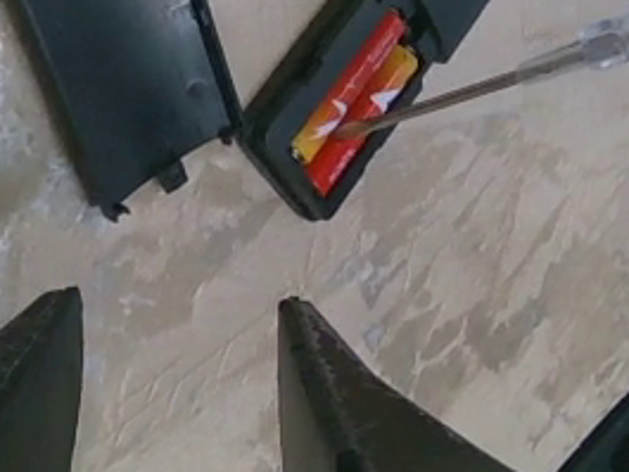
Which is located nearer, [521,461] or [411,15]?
[411,15]

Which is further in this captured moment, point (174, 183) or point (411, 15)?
point (411, 15)

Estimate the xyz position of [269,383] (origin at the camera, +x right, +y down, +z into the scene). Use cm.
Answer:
(-1.2, 3.8, 24.5)

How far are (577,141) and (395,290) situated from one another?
95 mm

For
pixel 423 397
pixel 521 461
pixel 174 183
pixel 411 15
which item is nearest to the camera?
pixel 174 183

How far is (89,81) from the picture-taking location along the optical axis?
176 millimetres

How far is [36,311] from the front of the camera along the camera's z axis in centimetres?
13.3

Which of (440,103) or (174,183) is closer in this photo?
(174,183)

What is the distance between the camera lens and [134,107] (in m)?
0.186

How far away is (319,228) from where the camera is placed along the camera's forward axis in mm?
242

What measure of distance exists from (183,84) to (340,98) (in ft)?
0.144

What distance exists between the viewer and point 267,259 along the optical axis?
0.759ft

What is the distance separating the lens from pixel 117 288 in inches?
7.93

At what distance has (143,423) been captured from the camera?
0.217 m

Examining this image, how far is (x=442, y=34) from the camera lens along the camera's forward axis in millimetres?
241

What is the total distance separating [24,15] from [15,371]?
8.1 cm

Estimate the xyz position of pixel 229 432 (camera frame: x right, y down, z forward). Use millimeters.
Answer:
(-22, 50, 239)

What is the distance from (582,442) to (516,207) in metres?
0.130

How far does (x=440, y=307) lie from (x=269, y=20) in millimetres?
117

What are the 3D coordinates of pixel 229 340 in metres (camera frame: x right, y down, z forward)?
(-0.021, 0.025, 0.230)

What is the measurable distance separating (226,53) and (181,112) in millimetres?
19

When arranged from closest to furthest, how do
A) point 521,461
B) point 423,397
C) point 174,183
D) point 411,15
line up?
point 174,183 < point 411,15 < point 423,397 < point 521,461

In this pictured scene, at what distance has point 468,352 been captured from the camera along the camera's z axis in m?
0.307
